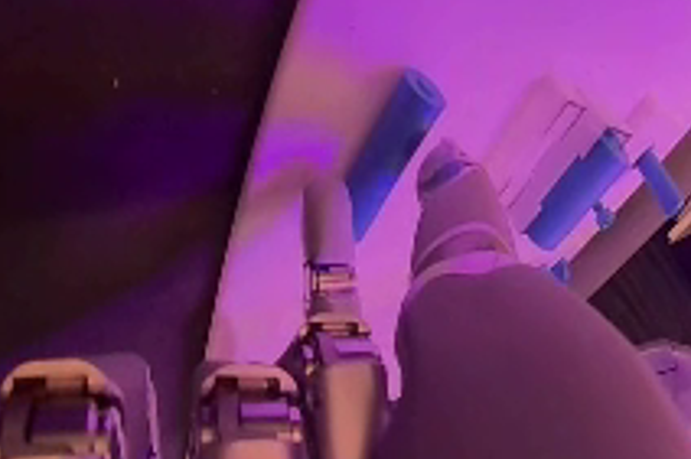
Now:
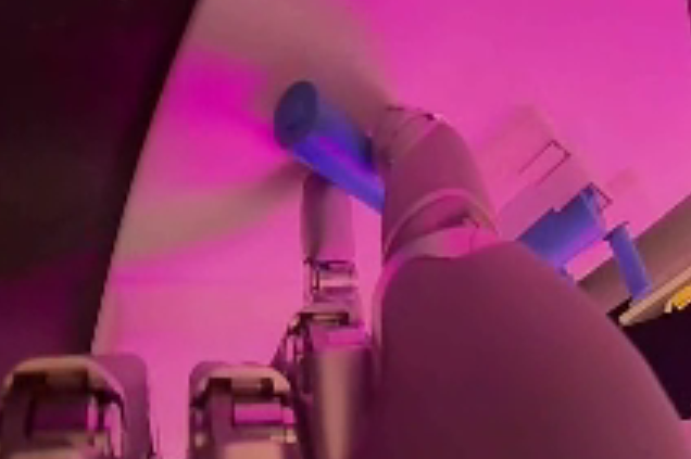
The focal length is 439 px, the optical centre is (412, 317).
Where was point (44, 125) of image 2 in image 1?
[157, 211]
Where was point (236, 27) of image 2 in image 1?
[304, 98]
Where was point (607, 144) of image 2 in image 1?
[621, 87]
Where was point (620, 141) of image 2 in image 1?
[633, 81]
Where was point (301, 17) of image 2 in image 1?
[353, 76]
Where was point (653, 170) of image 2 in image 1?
[670, 95]
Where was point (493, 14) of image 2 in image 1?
[503, 21]
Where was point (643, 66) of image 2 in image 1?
[641, 14]
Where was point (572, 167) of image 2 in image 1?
[589, 118]
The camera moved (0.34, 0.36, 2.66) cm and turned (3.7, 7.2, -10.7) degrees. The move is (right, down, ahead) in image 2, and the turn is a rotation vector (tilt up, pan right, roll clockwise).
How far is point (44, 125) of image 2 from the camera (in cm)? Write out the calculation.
Match in image 1: (157, 211)
Lens distortion: too large to triangulate
Depth by eye ≈ 7.3 cm
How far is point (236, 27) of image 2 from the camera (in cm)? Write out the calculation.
Match in image 1: (304, 98)
Lens distortion: too large to triangulate
Depth by eye ≈ 7.8 cm
